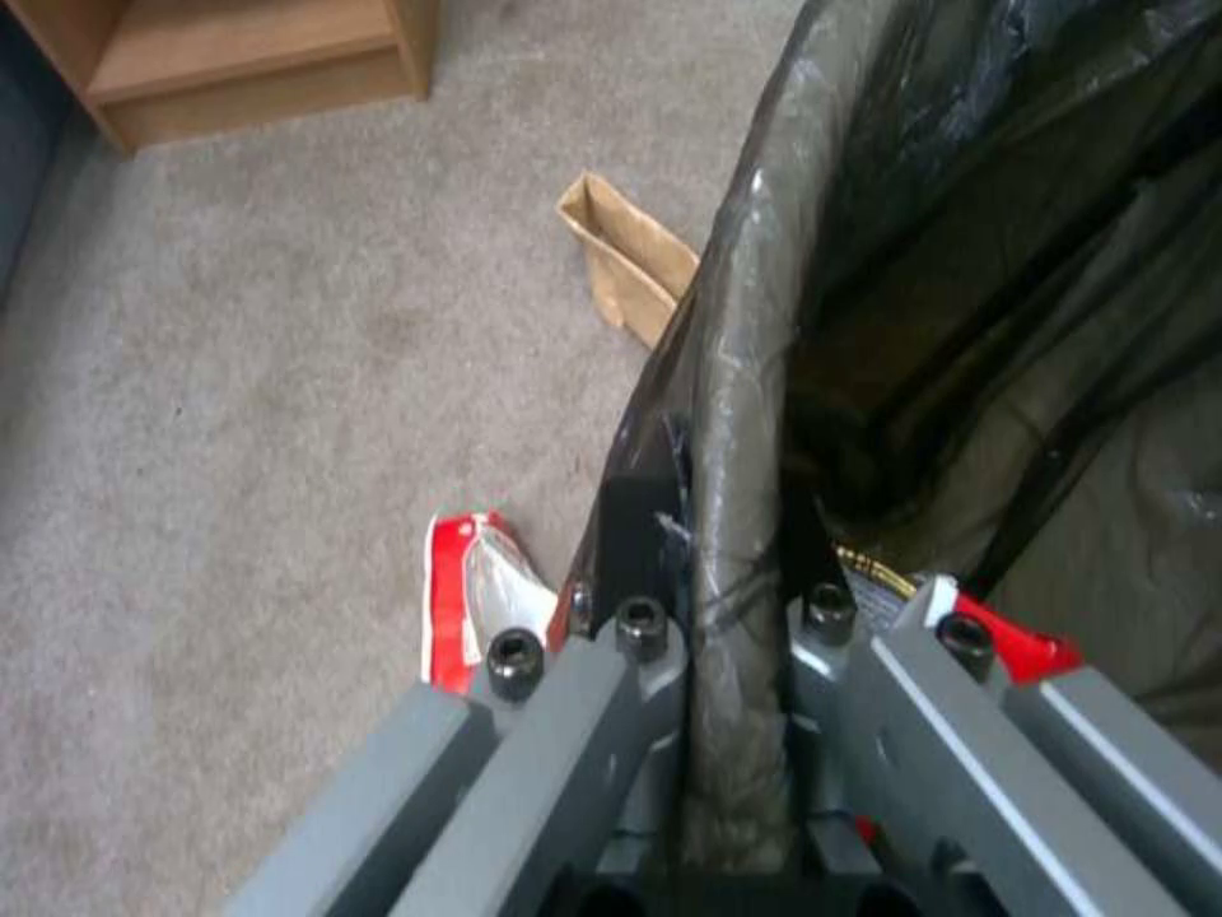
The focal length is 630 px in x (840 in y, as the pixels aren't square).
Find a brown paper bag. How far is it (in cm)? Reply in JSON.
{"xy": [630, 260], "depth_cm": 55.1}
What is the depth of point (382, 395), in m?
0.586
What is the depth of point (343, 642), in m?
0.503
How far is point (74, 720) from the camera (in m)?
0.510
